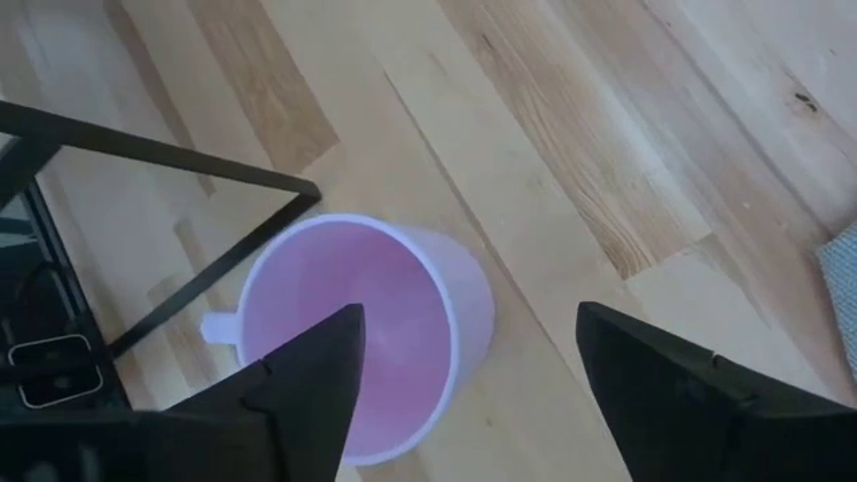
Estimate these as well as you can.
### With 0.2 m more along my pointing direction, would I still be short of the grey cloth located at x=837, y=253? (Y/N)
N

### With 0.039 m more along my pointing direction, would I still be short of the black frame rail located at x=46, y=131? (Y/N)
N

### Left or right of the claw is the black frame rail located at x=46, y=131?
Left

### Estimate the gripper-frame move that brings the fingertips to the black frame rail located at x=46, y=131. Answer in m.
Left 0.117 m; up 0.042 m; forward 0.027 m

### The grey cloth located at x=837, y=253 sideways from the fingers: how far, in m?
Right 0.152 m

